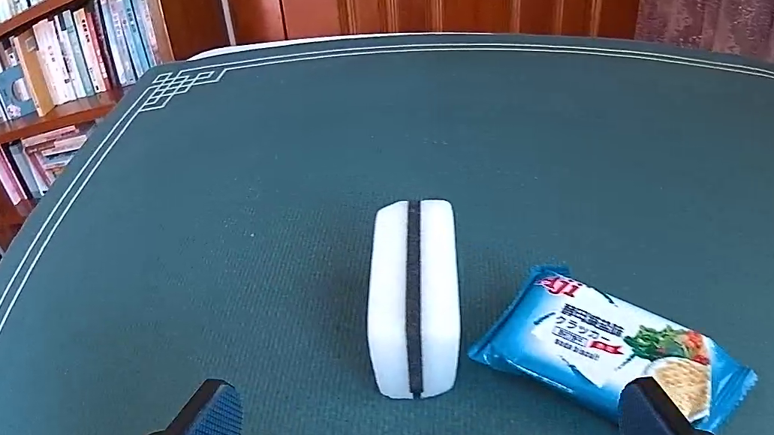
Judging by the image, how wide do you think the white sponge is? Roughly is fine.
Around 3 centimetres
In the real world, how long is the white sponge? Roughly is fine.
Around 7 centimetres
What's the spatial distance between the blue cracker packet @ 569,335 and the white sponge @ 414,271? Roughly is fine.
Around 6 centimetres
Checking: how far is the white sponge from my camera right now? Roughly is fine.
Around 15 centimetres
